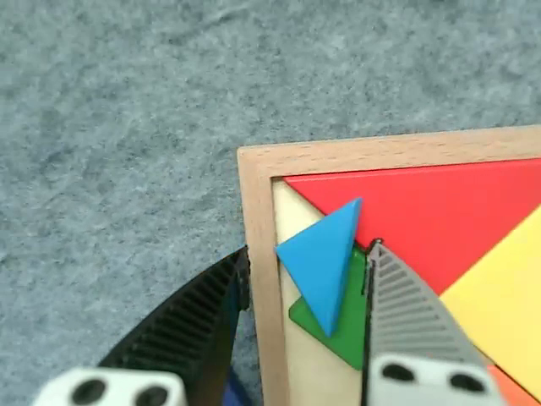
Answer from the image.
<question>Estimate depth: the surface at (35, 139).</question>
<answer>5.2 in</answer>
<question>does the camera sit more than 8 in from the tray @ (258, 254)</question>
<answer>nope</answer>
<question>Depth of the blue triangle @ (321, 266) from the viewer?</question>
<answer>5.0 in</answer>
<question>what is distance between the tray @ (258, 254) and the blue triangle @ (321, 266)</question>
<answer>0.9 in</answer>
<question>2 in — is the surface at (105, 61) closer than that to the camera?</question>
<answer>nope</answer>
<question>Depth reading at the surface at (139, 128)?</question>
<answer>5.2 in</answer>
<question>Which of the surface at (149, 280) and the surface at (150, 67) is at the greater distance from the camera?</question>
<answer>the surface at (149, 280)</answer>
